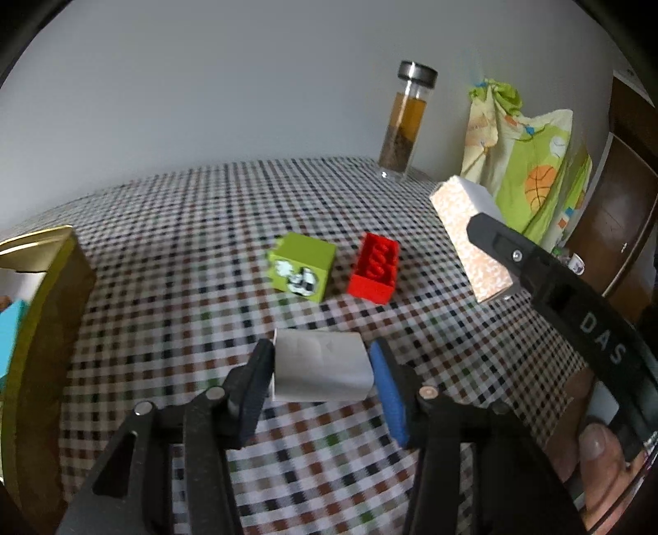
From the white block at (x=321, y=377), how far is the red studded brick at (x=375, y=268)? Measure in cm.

about 10.6 centimetres

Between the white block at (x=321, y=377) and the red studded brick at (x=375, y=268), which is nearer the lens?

the white block

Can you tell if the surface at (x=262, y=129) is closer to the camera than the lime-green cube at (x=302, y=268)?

no

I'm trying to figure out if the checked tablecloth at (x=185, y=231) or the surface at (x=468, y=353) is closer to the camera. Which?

the surface at (x=468, y=353)

